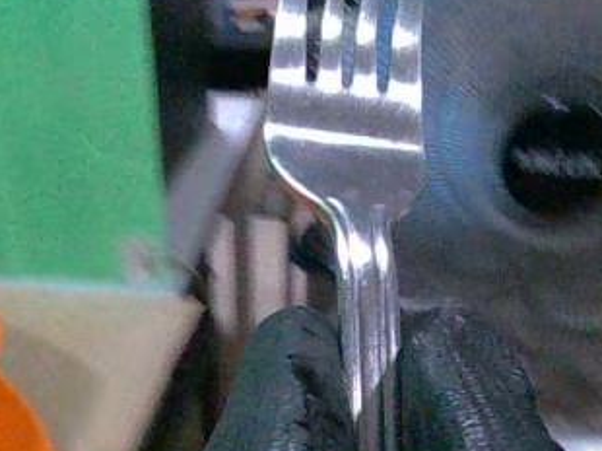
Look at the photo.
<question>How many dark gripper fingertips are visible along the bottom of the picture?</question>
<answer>There are two dark gripper fingertips visible.</answer>
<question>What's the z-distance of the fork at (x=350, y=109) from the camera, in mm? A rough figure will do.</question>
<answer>The camera is 126 mm from the fork at (x=350, y=109).</answer>
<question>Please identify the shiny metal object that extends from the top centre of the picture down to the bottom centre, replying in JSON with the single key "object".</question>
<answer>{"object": "fork"}</answer>
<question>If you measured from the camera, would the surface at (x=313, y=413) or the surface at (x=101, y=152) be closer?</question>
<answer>That's the surface at (x=313, y=413).</answer>
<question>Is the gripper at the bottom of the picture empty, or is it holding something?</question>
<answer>The gripper is holding something.</answer>
